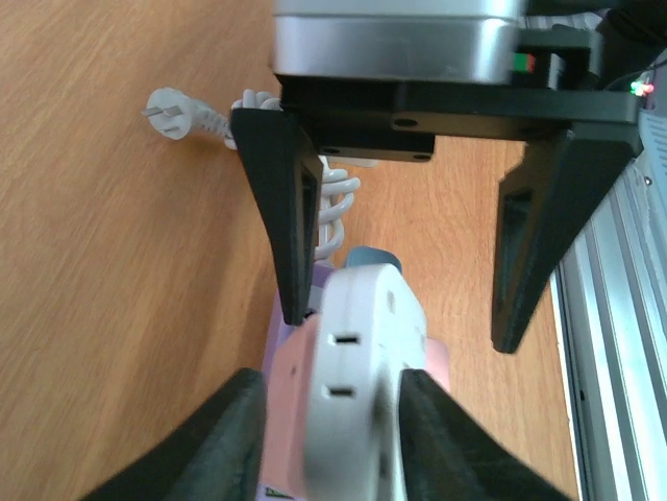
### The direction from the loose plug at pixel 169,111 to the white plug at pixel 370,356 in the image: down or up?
Down

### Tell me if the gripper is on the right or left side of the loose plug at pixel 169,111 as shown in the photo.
Right

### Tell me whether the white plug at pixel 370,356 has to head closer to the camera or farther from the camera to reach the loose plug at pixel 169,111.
Farther

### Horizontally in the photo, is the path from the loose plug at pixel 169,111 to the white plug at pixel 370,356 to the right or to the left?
Right

